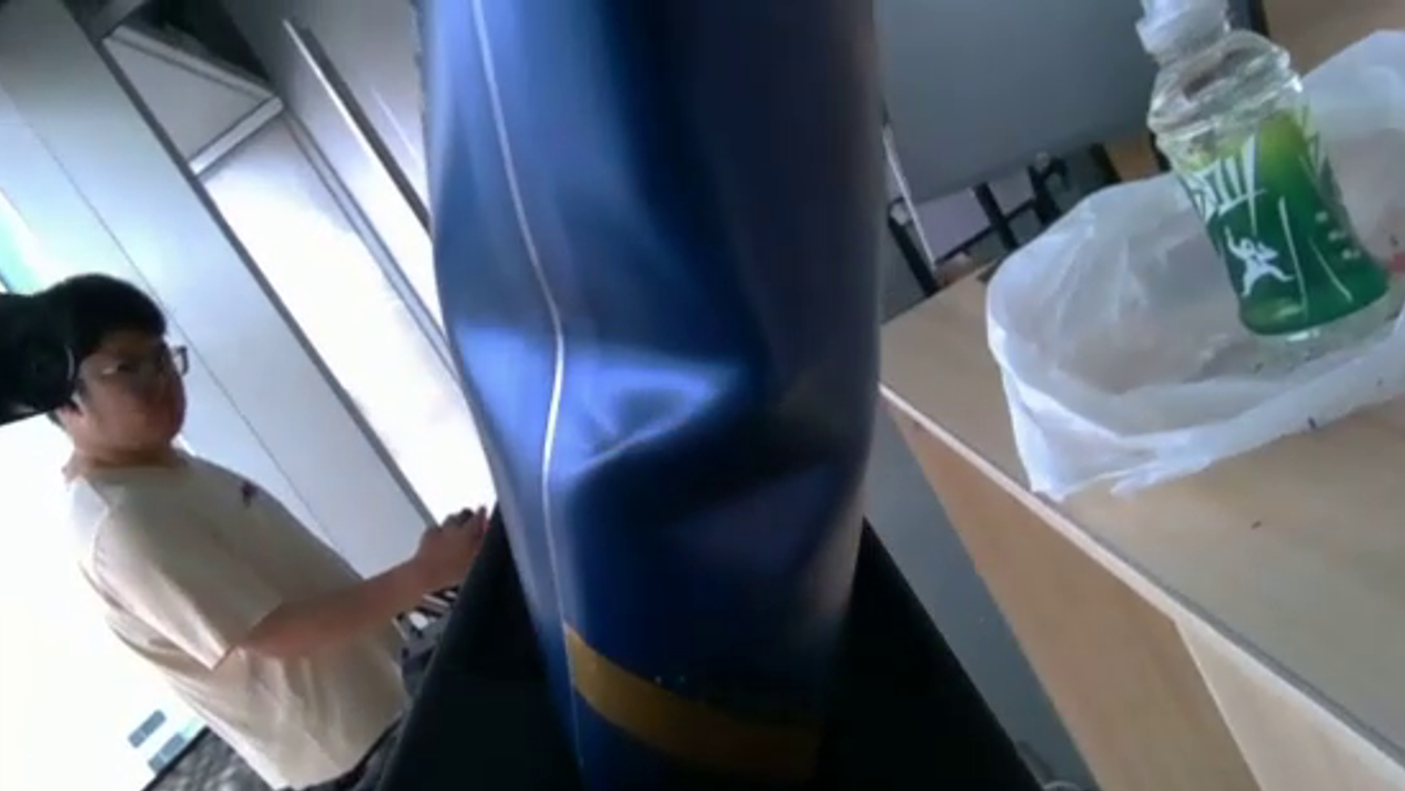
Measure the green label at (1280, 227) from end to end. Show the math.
Real span ≈ 12.9 cm
Opposite edges: (1239, 144), (1326, 321)
Span in pixels = √((1326 − 1239)² + (321 − 144)²) = 197 px
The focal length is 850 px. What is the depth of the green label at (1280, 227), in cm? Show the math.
Depth = focal length × real span / span in pixels = 850 × 12.9 / 197 = 55.7 cm
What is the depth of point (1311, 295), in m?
0.546
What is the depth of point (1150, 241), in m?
0.635
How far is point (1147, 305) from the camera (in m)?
0.647
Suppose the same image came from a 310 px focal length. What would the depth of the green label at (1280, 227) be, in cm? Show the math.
Depth = focal length × real span / span in pixels = 310 × 12.9 / 197 = 20.3 cm
